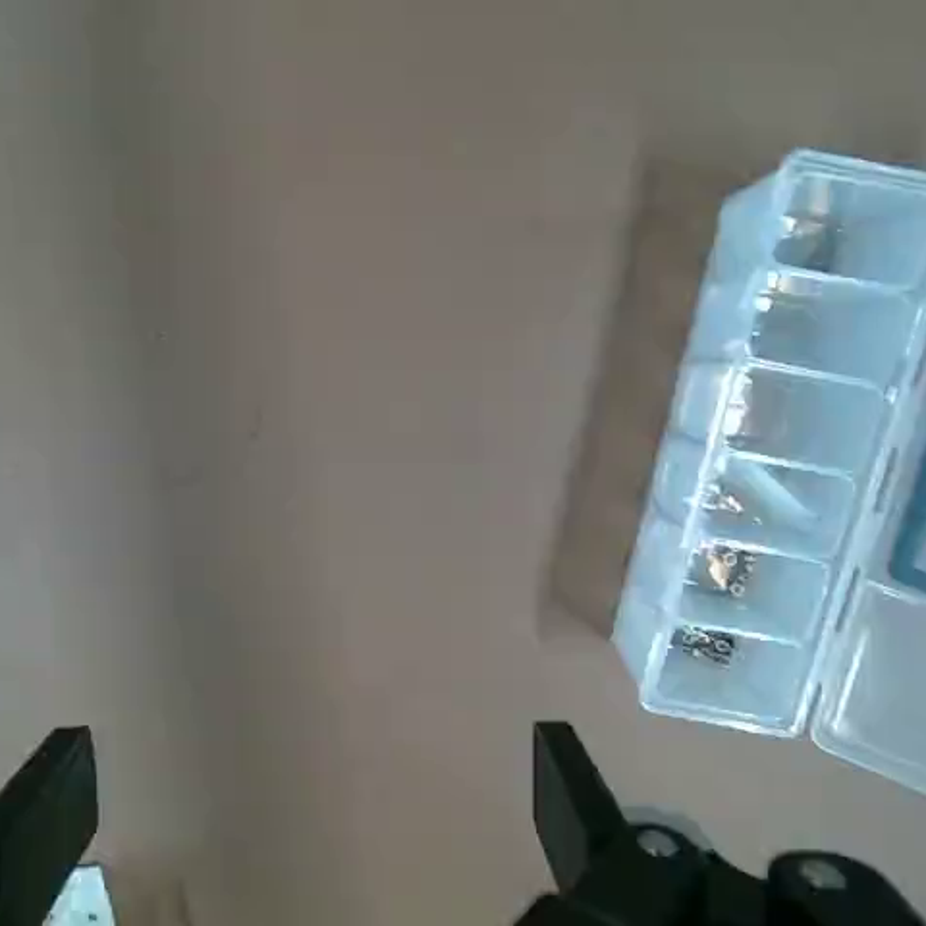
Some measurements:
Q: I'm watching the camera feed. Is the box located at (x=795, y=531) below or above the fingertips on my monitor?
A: above
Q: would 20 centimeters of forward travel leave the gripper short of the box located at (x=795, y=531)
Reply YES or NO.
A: YES
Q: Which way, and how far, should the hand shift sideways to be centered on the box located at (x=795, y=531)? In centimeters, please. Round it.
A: right 28 centimeters
